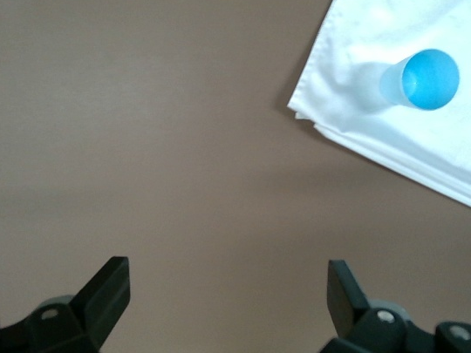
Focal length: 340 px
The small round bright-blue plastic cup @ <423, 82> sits 43.1 cm from the gripper's fingertips.
